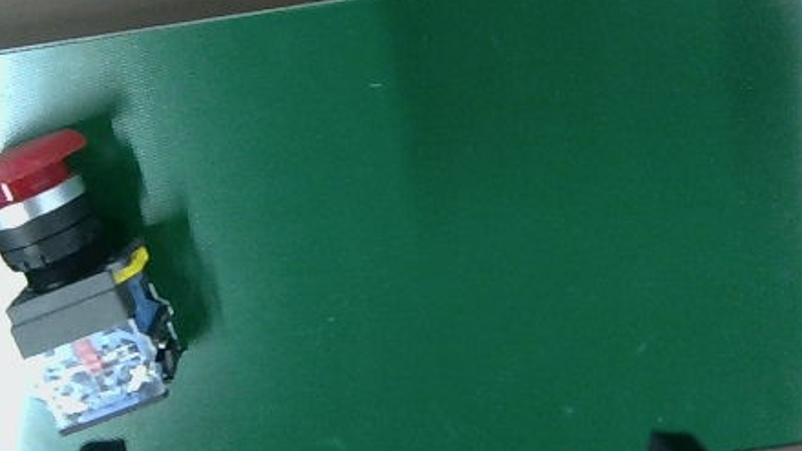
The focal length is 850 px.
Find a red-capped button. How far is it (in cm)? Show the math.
Position in the image: (26, 168)
Endpoints: (8, 148), (29, 197)
Size in the image = √((29 − 8)² + (197 − 148)²) = 53 px
Actual size ≈ 1.5 cm
Distance from the camera = focal length × actual size / size in the image = 850 × 1.5 / 53 = 24.1 cm
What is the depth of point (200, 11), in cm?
29.9
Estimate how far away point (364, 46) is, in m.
0.228
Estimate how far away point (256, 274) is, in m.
0.241
